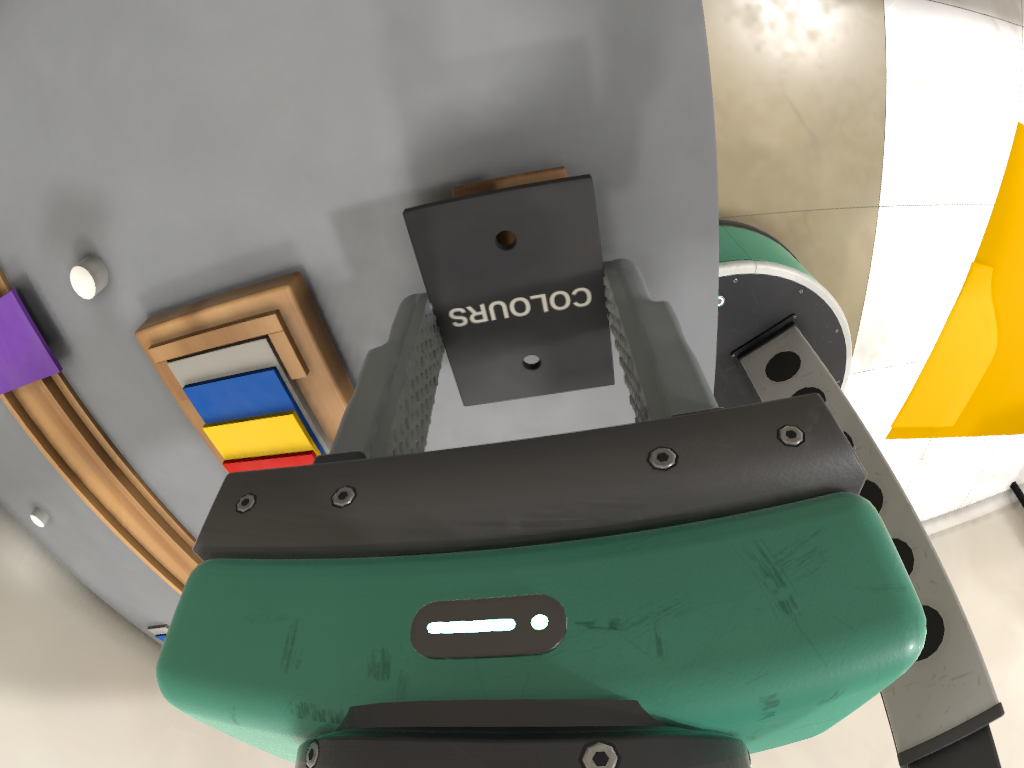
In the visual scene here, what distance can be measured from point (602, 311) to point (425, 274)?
5.7 centimetres

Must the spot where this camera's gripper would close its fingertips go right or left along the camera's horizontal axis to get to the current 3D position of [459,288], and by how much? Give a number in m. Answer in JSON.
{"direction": "left", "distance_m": 0.019}

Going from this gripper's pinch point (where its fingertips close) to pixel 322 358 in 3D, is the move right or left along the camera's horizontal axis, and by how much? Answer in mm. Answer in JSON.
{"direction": "left", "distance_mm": 81}

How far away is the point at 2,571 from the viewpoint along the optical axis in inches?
12.49

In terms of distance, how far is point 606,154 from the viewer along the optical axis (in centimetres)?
15.9

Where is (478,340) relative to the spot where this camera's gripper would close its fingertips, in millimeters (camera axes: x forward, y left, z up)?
(3, 14, -12)

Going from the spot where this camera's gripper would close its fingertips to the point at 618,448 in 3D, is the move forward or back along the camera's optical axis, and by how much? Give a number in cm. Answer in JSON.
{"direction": "back", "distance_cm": 8.8}

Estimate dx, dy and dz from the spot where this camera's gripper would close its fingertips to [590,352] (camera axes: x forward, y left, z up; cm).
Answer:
(0.5, -2.4, -1.6)

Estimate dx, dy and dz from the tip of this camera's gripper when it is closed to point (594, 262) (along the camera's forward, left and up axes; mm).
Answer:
(-15, -22, 10)

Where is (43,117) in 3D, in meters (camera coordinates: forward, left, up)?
(0.132, 0.206, 0.117)

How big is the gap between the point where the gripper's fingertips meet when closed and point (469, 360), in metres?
0.026

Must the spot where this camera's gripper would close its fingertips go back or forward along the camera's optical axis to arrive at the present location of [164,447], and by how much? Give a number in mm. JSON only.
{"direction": "forward", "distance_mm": 93}

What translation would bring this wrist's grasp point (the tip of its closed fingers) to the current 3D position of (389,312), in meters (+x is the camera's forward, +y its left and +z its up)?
(0.037, 0.052, 0.002)

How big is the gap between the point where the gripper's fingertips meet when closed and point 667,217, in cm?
6.5

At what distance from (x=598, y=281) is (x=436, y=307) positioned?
5.1 centimetres

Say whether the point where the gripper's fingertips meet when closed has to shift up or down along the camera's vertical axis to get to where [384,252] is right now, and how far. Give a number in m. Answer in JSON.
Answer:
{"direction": "up", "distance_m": 0.023}

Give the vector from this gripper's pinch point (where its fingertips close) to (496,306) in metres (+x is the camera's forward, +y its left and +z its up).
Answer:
(-0.005, 0.008, -0.002)

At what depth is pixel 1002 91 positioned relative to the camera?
66.1 cm

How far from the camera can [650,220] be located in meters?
0.174

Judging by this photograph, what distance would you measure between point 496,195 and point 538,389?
0.233 ft
